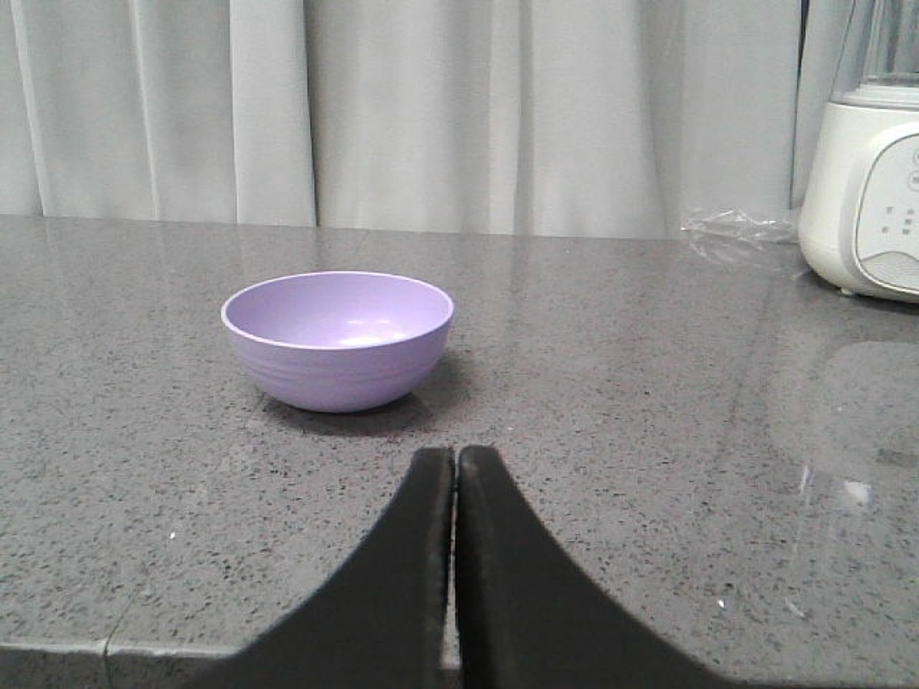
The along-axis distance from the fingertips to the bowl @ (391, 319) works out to 33.9 cm.
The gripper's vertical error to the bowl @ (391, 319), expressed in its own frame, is 9.5 cm down.
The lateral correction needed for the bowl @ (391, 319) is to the left.
